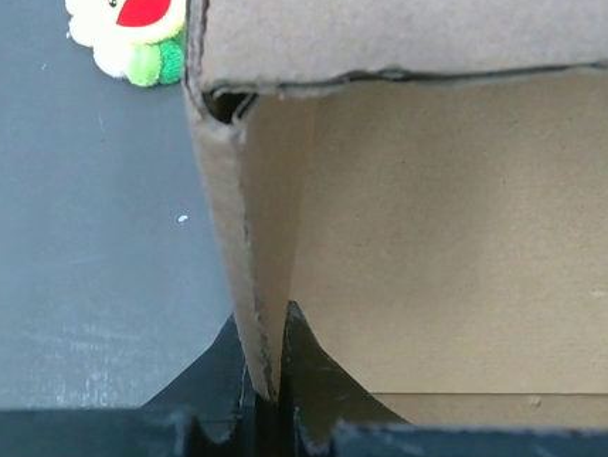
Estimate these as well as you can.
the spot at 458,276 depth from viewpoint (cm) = 18
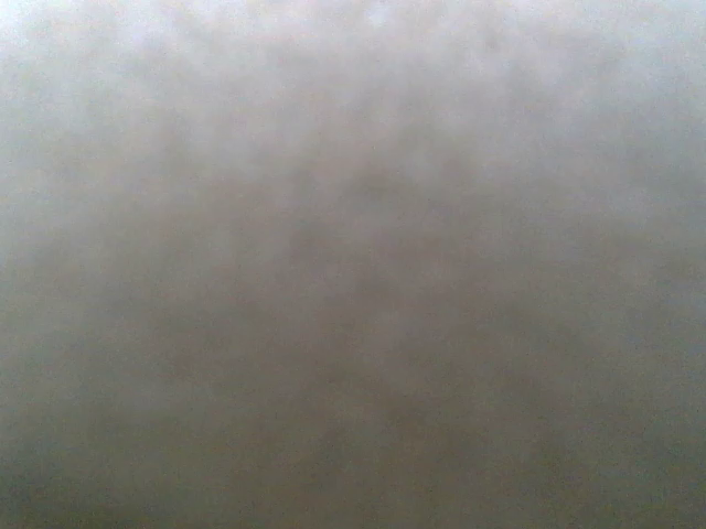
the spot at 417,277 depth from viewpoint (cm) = 2
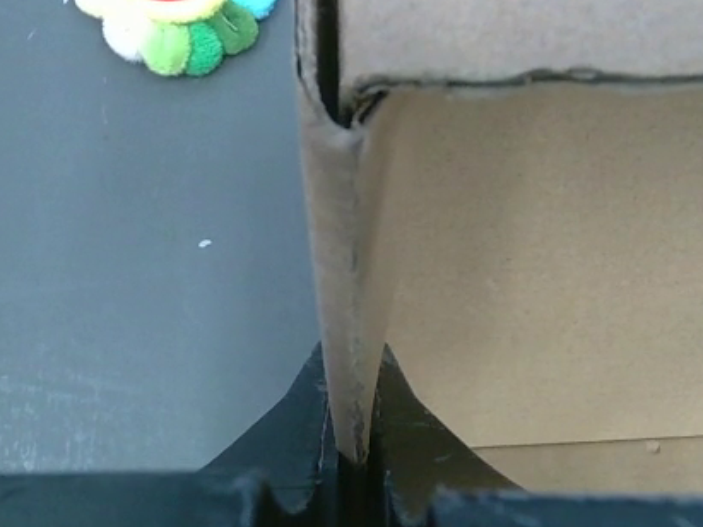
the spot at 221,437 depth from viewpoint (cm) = 22
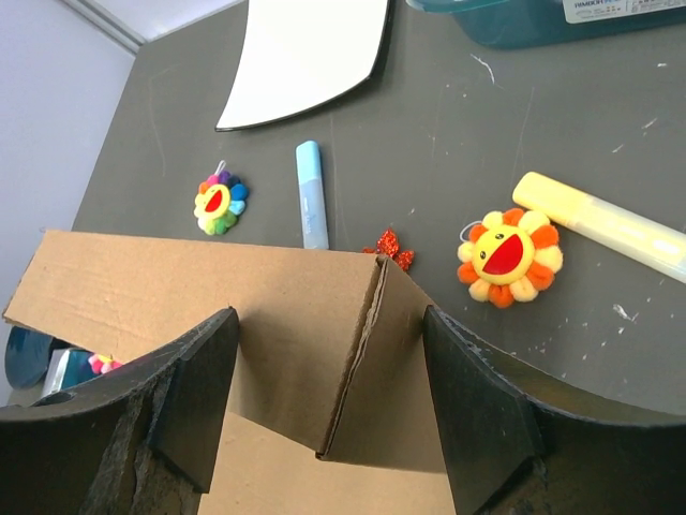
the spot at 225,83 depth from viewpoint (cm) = 56
